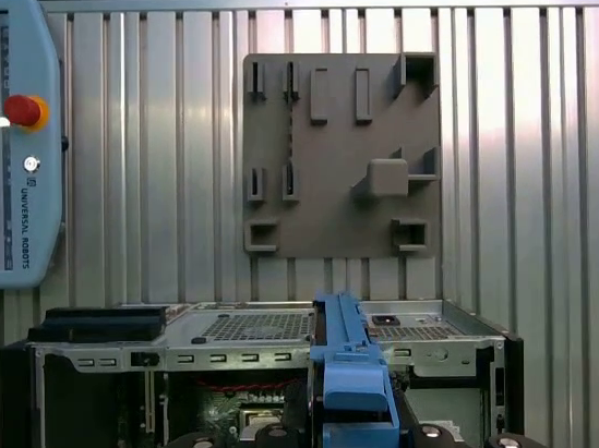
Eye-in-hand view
- Does the grey box at x=342, y=126 measure less than 40 centimetres from side to side? Yes or no?
= yes
- The red button — depth (centimeters)?
= 40.1
- How long would a straight line from the red button at x=21, y=109 to the grey box at x=342, y=126 be (centimeters)?
= 30.8
